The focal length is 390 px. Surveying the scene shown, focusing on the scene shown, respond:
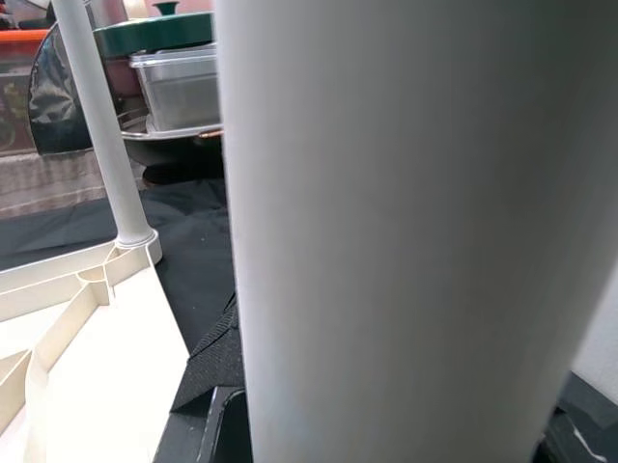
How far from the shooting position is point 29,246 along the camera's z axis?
20.63 inches

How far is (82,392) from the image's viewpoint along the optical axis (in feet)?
1.068

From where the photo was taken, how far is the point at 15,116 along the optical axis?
0.842m

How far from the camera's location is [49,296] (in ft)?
1.399

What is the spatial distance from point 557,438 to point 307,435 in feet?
0.134

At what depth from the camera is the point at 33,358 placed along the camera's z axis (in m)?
0.331

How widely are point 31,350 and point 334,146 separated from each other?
399 millimetres

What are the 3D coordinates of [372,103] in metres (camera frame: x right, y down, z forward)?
(0.007, -0.013, 0.040)

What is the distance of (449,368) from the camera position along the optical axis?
2.02 inches

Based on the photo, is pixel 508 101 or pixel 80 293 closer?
pixel 508 101

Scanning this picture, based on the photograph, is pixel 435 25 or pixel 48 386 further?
pixel 48 386

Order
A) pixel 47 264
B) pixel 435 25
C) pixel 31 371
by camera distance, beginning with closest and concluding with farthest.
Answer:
pixel 435 25, pixel 31 371, pixel 47 264

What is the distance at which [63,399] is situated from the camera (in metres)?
0.317

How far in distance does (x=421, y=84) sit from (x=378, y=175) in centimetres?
1.0

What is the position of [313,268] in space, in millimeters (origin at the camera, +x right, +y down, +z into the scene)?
(1, 5, 49)

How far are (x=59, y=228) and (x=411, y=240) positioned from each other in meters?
0.643

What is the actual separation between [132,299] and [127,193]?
0.123 m

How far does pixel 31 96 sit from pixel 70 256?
0.577m

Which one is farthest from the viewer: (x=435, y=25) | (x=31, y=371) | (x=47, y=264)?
(x=47, y=264)

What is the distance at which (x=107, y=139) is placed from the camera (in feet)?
1.378

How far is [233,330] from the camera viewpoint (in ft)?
0.244

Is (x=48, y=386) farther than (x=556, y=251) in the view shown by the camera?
Yes

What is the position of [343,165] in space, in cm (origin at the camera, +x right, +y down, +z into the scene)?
(0.4, -0.7, 4.3)
